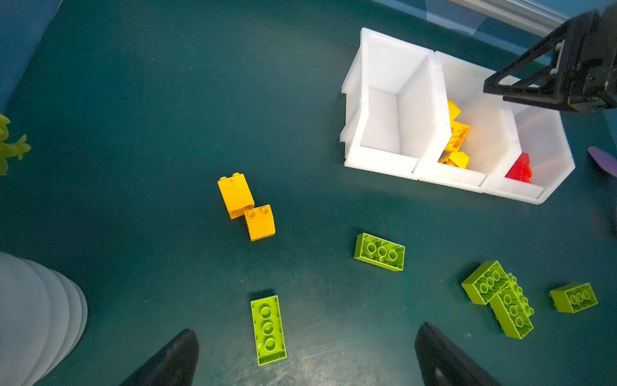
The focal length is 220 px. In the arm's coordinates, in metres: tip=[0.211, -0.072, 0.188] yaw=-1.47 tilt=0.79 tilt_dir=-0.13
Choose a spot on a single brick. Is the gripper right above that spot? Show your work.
Single brick: at (379, 252)
Where the gripper would land: (269, 303)
Error right in the image: about 0.151 m
Error up in the image: about 0.058 m
Image right, in the arm's axes = (cos(yaw), sin(yaw)) = (cos(-1.47), sin(-1.47)) = (0.101, -0.995)
Image up, in the arm's axes = (-sin(yaw), cos(yaw)) = (0.995, 0.101)
Move = error right * image right + error up * image up = 0.151 * (0.101, -0.995) + 0.058 * (0.995, 0.101) = (0.073, -0.144) m
New position = tip + move = (0.211, -0.072) + (0.073, -0.144) = (0.284, -0.216) m
Length of the move = sqrt(0.073^2 + (-0.144)^2) = 0.161 m
Lined up (within 0.02 m)? 0.161 >= 0.02, so no
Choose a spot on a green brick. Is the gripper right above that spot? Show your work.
Green brick: at (268, 329)
Where the gripper would land: (269, 303)
Error right in the image: about 0.001 m
Error up in the image: about -0.025 m
Image right, in the arm's axes = (cos(yaw), sin(yaw)) = (cos(-1.47), sin(-1.47)) = (0.101, -0.995)
Image up, in the arm's axes = (-sin(yaw), cos(yaw)) = (0.995, 0.101)
Move = error right * image right + error up * image up = 0.001 * (0.101, -0.995) + (-0.025) * (0.995, 0.101) = (-0.025, -0.004) m
New position = tip + move = (0.211, -0.072) + (-0.025, -0.004) = (0.186, -0.076) m
Length of the move = sqrt((-0.025)^2 + (-0.004)^2) = 0.025 m
Lined up (within 0.02 m)? 0.025 >= 0.02, so no
